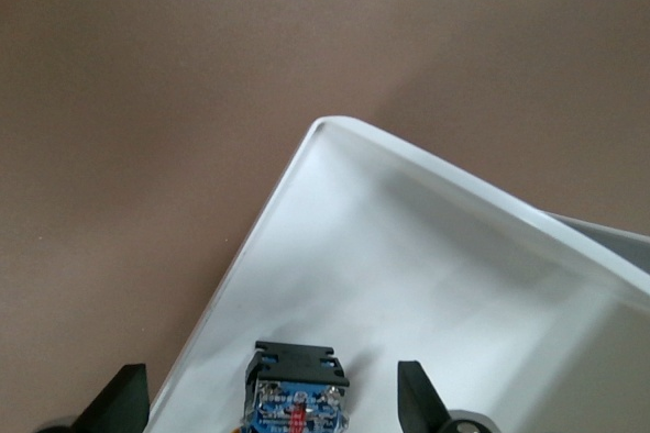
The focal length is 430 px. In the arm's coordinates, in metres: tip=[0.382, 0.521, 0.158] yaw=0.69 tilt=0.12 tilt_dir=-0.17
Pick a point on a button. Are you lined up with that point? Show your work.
Button: at (295, 412)
Spot straight below the gripper: (272, 369)
Error right in the image ≈ 0.008 m
Error up in the image ≈ -0.005 m
Image right, in the arm's axes = (cos(yaw), sin(yaw)) = (cos(0.69), sin(0.69)) = (0.771, 0.637)
Image up, in the arm's axes = (-sin(yaw), cos(yaw)) = (-0.637, 0.771)
Move = error right × image right + error up × image up = 0.008 × (0.771, 0.637) + (-0.005) × (-0.637, 0.771) = (0.009, 0.001) m
Goal = tip + move = (0.382, 0.521) + (0.009, 0.001) = (0.391, 0.522) m
Length of the move = √(0.009² + 0.001²) = 0.009 m
Lined up (within 0.02 m)? 0.009 < 0.02, so yes
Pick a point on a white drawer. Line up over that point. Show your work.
White drawer: at (464, 280)
Spot straight below the gripper: (272, 369)
Error right in the image ≈ 0.079 m
Error up in the image ≈ 0.030 m
Image right, in the arm's axes = (cos(yaw), sin(yaw)) = (cos(0.69), sin(0.69)) = (0.771, 0.637)
Image up, in the arm's axes = (-sin(yaw), cos(yaw)) = (-0.637, 0.771)
Move = error right × image right + error up × image up = 0.079 × (0.771, 0.637) + 0.030 × (-0.637, 0.771) = (0.042, 0.073) m
Goal = tip + move = (0.382, 0.521) + (0.042, 0.073) = (0.424, 0.594) m
Length of the move = √(0.042² + 0.073²) = 0.084 m
Already lined up (within 0.02 m)? 0.084 ≥ 0.02, so no
